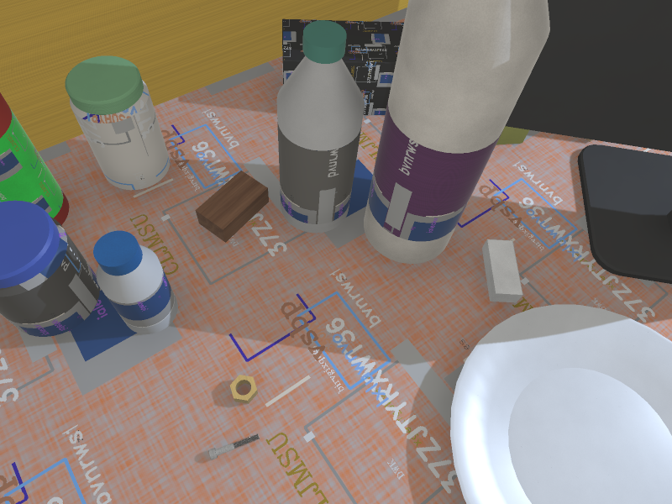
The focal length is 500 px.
what depth is the bolt @ [230, 447] at
In centimeters, please. Round it.
38
From where this photo was taken, how far away is the point at [271, 110]? In centimeters, please. Round it.
58
depth from camera for the nut @ [240, 381]
In centimeters, please. Round it.
41
